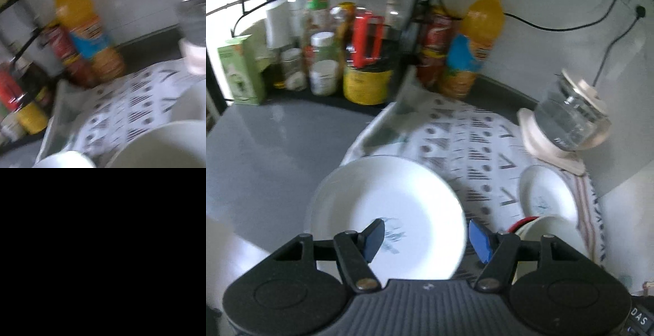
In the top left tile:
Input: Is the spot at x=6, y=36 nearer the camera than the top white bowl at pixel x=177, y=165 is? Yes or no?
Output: No
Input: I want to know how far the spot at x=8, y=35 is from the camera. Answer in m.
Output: The spot at x=8, y=35 appears at a camera distance of 0.607 m.
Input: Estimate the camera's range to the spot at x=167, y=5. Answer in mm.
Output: From the lens, the spot at x=167, y=5 is about 525 mm away.
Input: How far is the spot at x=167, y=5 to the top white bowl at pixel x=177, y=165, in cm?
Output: Going straight from the spot at x=167, y=5 to the top white bowl at pixel x=177, y=165 covers 41.2 cm.
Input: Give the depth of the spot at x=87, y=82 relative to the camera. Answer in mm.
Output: The spot at x=87, y=82 appears at a camera distance of 595 mm.
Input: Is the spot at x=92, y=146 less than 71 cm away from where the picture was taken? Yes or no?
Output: Yes
